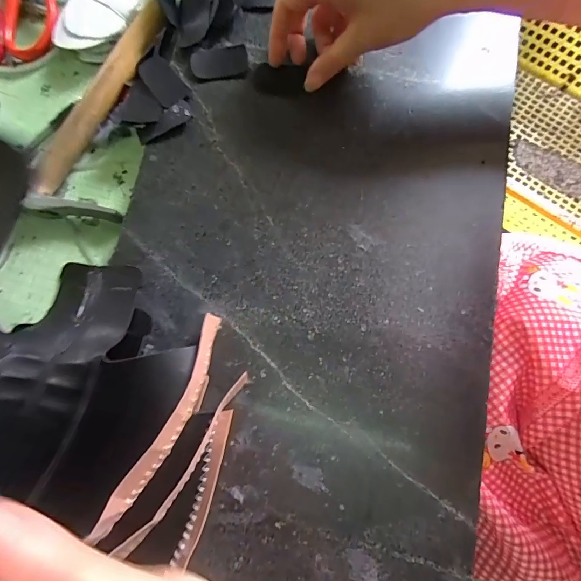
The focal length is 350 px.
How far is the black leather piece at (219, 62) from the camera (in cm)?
30.5
